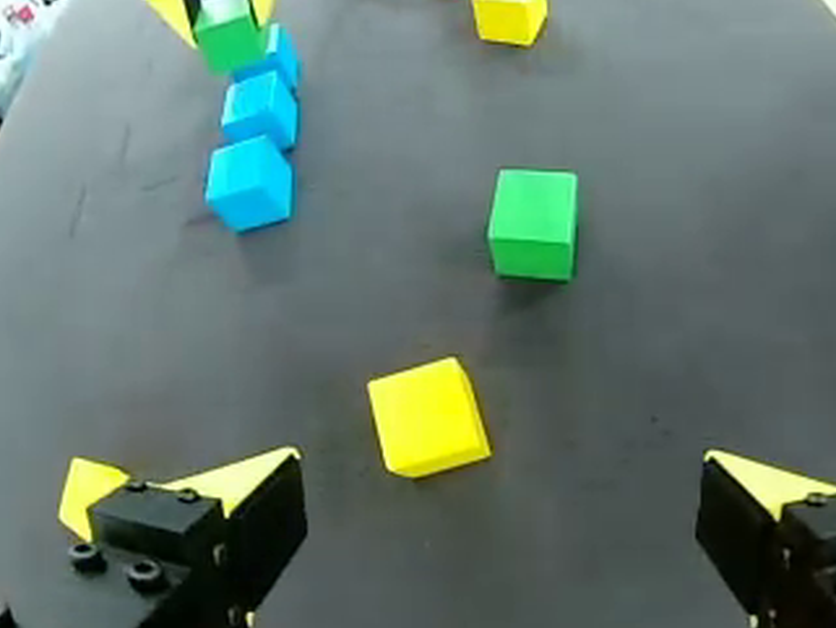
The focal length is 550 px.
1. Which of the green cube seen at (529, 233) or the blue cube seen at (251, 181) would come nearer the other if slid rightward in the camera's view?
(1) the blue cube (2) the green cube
1
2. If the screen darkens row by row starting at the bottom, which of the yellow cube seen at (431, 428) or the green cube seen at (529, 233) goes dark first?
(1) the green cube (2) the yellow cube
2
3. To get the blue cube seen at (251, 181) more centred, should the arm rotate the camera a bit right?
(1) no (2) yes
1
